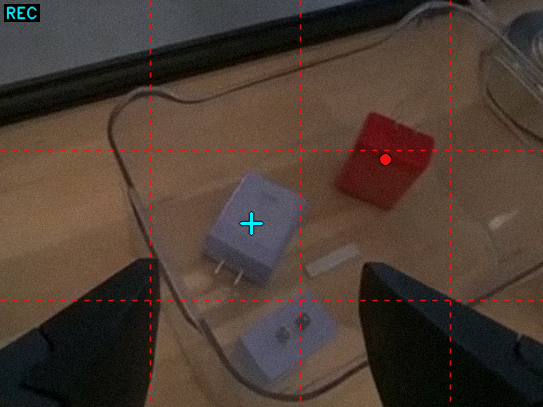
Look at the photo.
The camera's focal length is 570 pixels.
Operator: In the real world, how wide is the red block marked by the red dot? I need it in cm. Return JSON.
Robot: {"estimate_cm": 4.4}
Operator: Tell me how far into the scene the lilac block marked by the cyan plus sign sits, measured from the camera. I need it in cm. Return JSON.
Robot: {"estimate_cm": 34.1}
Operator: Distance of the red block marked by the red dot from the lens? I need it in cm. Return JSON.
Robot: {"estimate_cm": 35.3}
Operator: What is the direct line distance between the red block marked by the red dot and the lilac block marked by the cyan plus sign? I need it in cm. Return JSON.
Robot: {"estimate_cm": 9.4}
